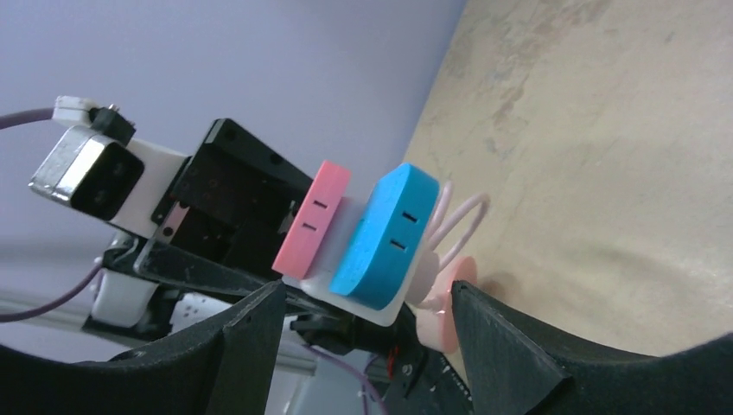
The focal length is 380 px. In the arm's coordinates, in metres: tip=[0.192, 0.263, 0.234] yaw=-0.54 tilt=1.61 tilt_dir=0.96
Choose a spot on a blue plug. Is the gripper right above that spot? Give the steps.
Blue plug: at (378, 258)
Going straight down, the gripper lands at: (368, 279)
Error right in the picture ≈ 0.008 m
Error up in the picture ≈ 0.004 m
Picture right, in the arm's axes = (cos(yaw), sin(yaw)) = (cos(-0.54), sin(-0.54)) = (0.858, -0.514)
Picture up, in the arm's axes = (-sin(yaw), cos(yaw)) = (0.514, 0.858)
Move = error right × picture right + error up × picture up = 0.008 × (0.858, -0.514) + 0.004 × (0.514, 0.858) = (0.009, -0.001) m
Goal = tip + move = (0.192, 0.263) + (0.009, -0.001) = (0.201, 0.262) m
Distance to move = √(0.009² + (-0.001)²) = 0.009 m
Lined up (within 0.02 m)? 0.009 < 0.02, so yes
